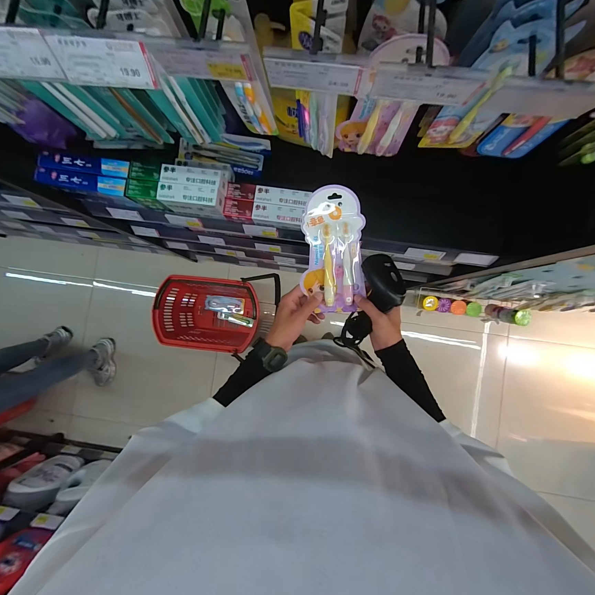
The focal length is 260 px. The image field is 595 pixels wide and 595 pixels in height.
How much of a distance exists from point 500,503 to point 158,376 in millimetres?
1764

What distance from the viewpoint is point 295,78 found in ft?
0.892

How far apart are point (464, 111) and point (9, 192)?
3.882 feet

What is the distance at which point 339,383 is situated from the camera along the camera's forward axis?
373mm

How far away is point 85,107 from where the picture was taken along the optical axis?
18.02 inches

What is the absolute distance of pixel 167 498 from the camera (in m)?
0.221

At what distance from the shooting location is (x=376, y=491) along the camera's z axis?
212mm

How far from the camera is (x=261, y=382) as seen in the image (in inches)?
16.93

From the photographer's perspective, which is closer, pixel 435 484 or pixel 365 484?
pixel 365 484

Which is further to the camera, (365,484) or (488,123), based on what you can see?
(488,123)

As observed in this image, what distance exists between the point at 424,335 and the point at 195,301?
4.101 feet

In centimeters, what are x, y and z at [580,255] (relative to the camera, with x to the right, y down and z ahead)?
(58.6, -8.7, 53.9)

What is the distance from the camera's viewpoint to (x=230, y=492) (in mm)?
218

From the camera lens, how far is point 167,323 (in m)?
1.252

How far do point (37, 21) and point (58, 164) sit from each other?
17.95 inches

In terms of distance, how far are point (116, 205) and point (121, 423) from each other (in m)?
1.325

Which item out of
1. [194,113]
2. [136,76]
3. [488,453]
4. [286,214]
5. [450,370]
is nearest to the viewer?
[136,76]

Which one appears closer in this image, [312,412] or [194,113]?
[312,412]

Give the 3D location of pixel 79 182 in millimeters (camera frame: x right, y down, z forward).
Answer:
(-534, -283, 654)

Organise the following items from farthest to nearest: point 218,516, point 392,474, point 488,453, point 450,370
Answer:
point 450,370 → point 488,453 → point 392,474 → point 218,516

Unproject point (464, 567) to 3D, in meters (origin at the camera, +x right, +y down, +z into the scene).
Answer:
(0.112, 0.180, 0.175)

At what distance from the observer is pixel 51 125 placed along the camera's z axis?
2.338 ft

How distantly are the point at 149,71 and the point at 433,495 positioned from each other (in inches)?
19.48
